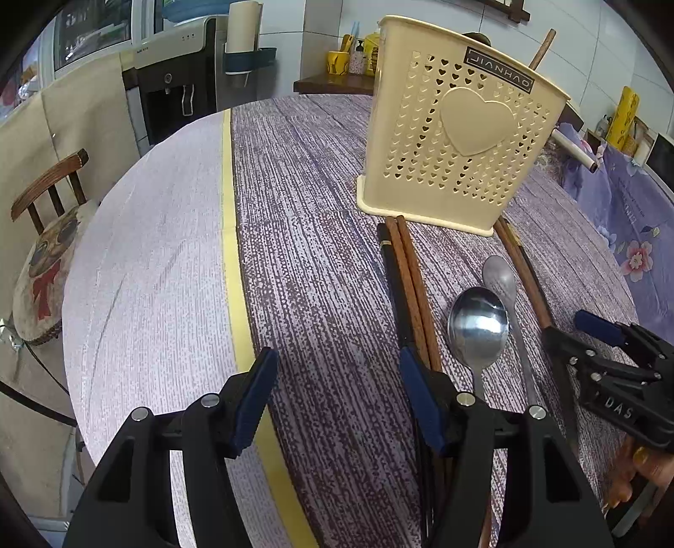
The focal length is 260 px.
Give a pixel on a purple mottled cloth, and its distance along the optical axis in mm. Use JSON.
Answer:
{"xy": [319, 261], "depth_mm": 168}

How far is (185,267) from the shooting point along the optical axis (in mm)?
152

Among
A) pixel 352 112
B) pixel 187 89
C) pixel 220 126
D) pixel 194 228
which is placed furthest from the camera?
pixel 187 89

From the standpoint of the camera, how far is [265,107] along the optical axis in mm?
373

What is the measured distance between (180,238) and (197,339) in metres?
0.089

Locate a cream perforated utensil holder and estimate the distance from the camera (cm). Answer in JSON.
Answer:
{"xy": [456, 135], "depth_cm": 13.9}

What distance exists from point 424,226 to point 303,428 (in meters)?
0.174

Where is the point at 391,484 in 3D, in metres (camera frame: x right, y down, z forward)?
(0.025, 0.094, 0.092)

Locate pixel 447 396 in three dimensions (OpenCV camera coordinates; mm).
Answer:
(36, 37, 75)

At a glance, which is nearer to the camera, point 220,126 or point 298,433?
point 298,433

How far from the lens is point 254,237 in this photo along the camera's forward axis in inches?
6.88

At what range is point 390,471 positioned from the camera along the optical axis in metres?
0.096

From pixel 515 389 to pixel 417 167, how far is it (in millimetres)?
166

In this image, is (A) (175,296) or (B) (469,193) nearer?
(A) (175,296)

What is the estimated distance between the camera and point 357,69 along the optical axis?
0.767m

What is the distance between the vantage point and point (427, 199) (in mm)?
189

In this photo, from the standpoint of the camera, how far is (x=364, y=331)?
14.1 cm

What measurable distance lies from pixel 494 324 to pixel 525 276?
95 mm

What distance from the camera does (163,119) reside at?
1.883 feet

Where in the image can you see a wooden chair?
(46,235)
